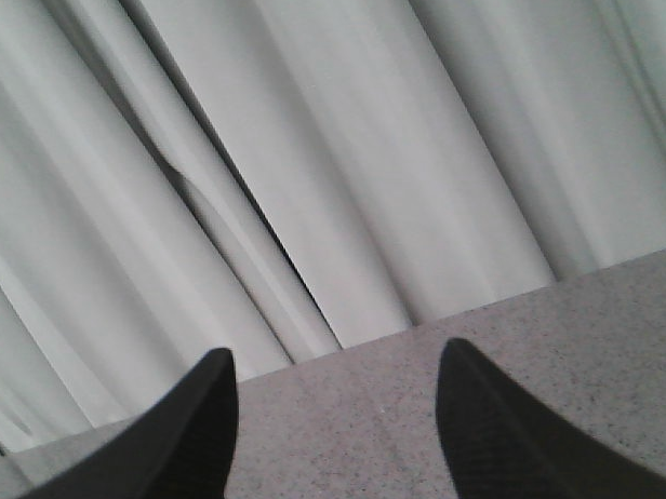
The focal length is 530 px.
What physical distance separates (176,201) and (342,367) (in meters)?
0.285

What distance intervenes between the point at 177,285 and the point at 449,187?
1.223 ft

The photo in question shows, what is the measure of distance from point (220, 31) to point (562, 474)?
0.559 meters

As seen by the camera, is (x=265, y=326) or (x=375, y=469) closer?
(x=375, y=469)

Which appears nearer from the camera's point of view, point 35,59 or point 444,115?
point 444,115

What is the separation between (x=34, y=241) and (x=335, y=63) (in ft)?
1.503

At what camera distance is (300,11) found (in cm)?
54.7

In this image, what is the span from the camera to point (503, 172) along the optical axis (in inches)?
21.49

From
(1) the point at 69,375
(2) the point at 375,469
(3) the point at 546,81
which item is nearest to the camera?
(2) the point at 375,469

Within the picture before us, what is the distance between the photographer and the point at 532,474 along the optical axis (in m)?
0.067

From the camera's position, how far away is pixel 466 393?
9.4 centimetres

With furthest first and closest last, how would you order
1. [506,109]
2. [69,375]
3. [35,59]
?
1. [69,375]
2. [35,59]
3. [506,109]

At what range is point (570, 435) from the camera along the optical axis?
76 mm

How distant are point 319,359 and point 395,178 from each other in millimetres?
247

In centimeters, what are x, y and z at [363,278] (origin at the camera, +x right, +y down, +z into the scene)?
(3.6, 3.3, 61.0)

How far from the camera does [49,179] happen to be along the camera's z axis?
2.271 ft

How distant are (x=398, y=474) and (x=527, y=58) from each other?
14.92 inches

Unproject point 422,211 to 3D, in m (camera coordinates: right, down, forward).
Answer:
(0.099, -0.042, 0.582)

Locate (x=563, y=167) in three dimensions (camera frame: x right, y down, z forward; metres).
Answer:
(0.224, -0.079, 0.514)

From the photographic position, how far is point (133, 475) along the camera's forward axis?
0.229 feet

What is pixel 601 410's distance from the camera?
37.9 centimetres

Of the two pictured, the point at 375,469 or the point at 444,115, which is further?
the point at 444,115

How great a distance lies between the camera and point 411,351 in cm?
57.4
